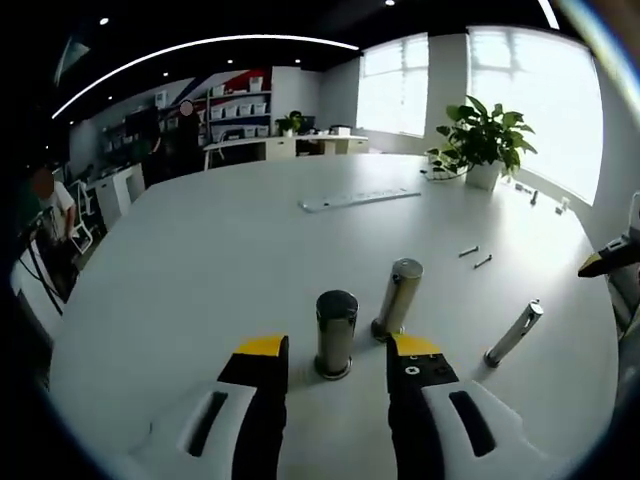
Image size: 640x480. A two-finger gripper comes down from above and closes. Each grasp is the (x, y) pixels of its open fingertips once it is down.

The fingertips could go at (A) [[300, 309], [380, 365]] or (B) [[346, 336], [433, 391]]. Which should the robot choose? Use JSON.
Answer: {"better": "A", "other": "finger_hits_object"}

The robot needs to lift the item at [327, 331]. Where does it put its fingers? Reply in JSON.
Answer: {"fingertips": [[297, 335], [371, 340]]}

